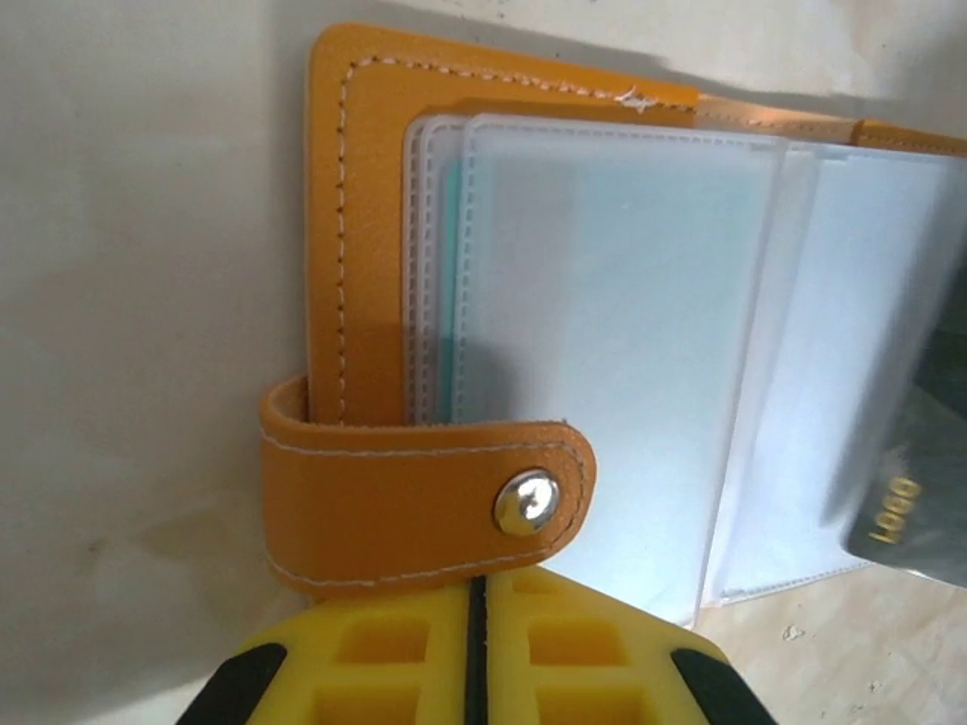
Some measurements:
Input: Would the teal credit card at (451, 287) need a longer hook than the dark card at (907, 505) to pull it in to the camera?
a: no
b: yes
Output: a
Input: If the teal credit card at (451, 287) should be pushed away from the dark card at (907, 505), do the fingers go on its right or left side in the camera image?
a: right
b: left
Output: a
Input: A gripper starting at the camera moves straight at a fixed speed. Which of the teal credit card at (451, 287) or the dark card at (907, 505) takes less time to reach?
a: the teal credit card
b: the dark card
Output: a
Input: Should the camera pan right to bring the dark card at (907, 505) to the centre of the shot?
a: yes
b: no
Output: a
